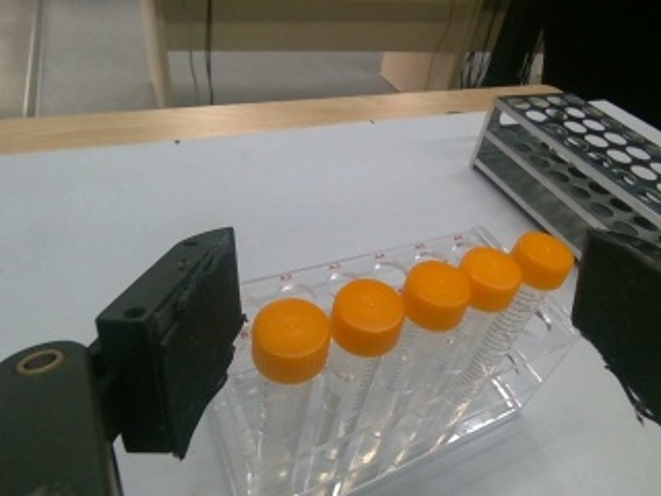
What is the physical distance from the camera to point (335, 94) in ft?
7.12

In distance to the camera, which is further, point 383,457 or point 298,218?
point 298,218

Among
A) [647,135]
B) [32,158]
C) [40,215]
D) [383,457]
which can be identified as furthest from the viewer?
[647,135]

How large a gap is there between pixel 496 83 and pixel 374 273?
155.2 centimetres

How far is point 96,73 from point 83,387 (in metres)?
2.41

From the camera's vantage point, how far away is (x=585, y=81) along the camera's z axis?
4.304ft

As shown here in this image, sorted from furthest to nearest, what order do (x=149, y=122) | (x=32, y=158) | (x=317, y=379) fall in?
(x=149, y=122) → (x=32, y=158) → (x=317, y=379)

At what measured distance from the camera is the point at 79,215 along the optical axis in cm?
31.9

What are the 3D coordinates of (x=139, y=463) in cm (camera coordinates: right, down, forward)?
(-8.4, 9.6, 20.4)

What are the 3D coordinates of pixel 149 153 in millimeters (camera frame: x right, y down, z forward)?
(-150, -79, 385)

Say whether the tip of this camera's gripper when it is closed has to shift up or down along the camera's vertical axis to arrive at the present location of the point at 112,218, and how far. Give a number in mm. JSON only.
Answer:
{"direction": "up", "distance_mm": 28}

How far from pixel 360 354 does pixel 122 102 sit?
2.08 m

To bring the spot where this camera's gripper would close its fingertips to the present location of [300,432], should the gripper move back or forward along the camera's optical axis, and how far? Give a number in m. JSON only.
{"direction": "forward", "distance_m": 0.035}

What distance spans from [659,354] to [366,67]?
262.9 centimetres

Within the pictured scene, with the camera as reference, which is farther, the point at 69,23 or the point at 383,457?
the point at 69,23

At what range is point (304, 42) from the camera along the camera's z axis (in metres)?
1.57

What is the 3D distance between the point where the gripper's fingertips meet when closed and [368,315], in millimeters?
17

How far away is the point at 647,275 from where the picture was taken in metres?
0.08

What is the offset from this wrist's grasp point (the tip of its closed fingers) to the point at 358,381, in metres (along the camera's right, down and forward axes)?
(-0.009, 0.034, 0.027)

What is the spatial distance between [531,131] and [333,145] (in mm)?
179

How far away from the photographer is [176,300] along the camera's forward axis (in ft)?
0.24

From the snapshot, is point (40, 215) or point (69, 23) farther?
point (69, 23)

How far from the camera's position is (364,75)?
7.870 feet

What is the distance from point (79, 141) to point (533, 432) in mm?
435

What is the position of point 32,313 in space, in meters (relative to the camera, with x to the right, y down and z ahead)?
(-0.163, 0.036, 0.257)

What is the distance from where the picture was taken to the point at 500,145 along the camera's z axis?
1.281ft

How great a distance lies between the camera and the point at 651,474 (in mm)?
221
